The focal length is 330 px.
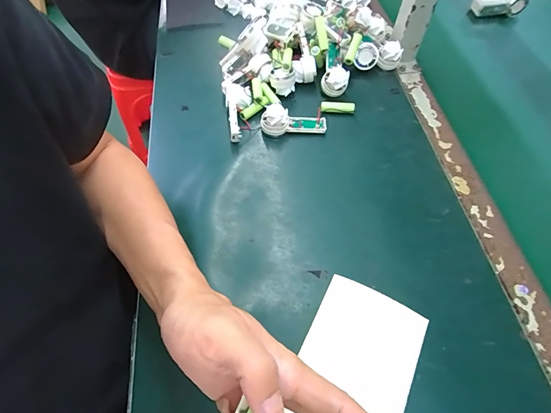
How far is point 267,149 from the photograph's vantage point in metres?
0.492

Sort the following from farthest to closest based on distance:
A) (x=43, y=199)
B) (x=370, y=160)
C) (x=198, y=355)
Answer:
(x=370, y=160), (x=43, y=199), (x=198, y=355)

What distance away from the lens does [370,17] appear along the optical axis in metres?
0.603

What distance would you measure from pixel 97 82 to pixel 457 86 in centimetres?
66.8

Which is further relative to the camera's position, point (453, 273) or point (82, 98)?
point (453, 273)

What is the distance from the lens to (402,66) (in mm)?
587

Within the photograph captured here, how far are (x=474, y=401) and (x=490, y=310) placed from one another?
0.314 ft

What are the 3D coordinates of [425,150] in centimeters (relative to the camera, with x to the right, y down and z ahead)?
(22.0, -8.2, 48.3)

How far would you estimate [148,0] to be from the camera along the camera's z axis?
0.922 meters

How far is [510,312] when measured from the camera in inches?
14.05

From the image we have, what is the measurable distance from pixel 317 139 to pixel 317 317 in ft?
0.872

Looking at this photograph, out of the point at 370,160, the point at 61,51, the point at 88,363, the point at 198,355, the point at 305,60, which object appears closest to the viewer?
the point at 198,355

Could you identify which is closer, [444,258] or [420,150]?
[444,258]

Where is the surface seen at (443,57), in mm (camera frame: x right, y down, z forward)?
(357, -316, 706)

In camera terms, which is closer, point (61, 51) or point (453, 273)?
point (61, 51)

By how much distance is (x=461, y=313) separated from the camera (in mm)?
352

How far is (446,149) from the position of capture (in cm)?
48.0

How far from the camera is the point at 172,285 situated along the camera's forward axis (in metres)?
0.244

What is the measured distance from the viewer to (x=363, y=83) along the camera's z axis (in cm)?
56.7

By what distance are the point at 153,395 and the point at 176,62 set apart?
1.741 ft

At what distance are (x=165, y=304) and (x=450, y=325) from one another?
0.287 m

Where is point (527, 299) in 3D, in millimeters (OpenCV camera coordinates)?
(275, 102, 361)

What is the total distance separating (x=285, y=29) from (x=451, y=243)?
42.1cm
